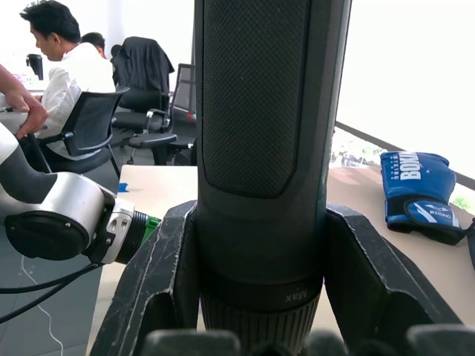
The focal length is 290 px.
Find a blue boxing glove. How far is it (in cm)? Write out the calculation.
Location: (418, 179)
Edges: (385, 201), (450, 195)
Span in the image = √((450 - 385)² + (201 - 195)²) = 65 px
True span ≈ 14.2 cm
Distance from the camera = focal length × true span / span in the image = 290 × 14.2 / 65 = 63.4 cm
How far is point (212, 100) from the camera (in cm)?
6.4
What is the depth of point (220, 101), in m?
0.063
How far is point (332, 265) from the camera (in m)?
0.079
